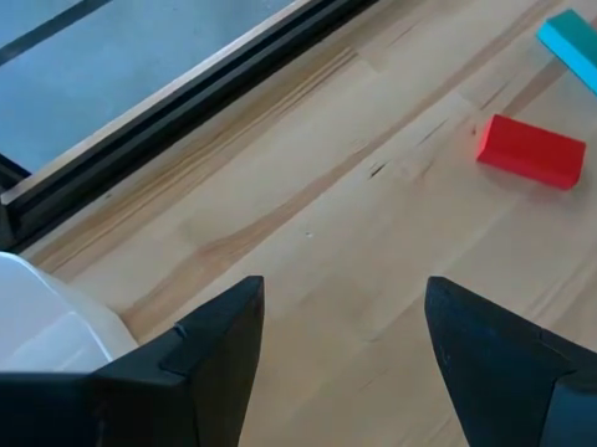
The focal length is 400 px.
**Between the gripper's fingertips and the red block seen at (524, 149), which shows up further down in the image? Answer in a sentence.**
In the image, the gripper's fingertips appear further down.

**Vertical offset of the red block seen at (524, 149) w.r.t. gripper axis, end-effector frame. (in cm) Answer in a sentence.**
The gripper's vertical error to the red block seen at (524, 149), expressed in its own frame, is 1.5 centimeters up.

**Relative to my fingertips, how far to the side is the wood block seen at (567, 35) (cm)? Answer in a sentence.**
The side offset from the fingertips to the wood block seen at (567, 35) works out to 17.1 centimeters right.

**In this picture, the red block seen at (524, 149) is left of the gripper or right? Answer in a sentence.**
From the hand's current position, the red block seen at (524, 149) is to the right.

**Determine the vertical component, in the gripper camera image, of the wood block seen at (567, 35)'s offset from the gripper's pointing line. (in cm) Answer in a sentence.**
In the wrist view, the vertical jog that puts the tool tip in line with the wood block seen at (567, 35) is 8.8 centimeters up.

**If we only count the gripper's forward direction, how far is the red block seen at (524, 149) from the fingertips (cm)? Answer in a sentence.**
The gripper's remaining advance to be level with the red block seen at (524, 149) is 16.1 centimeters.

